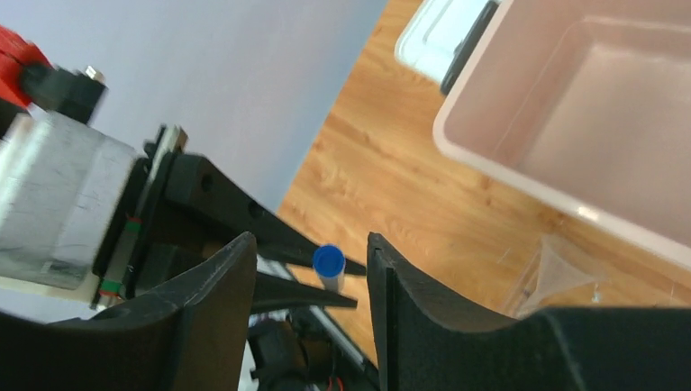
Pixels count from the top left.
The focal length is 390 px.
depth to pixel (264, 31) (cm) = 60.7
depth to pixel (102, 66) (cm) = 48.8
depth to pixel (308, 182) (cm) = 68.7
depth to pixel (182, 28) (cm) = 53.0
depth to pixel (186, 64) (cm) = 55.5
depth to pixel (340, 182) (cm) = 63.5
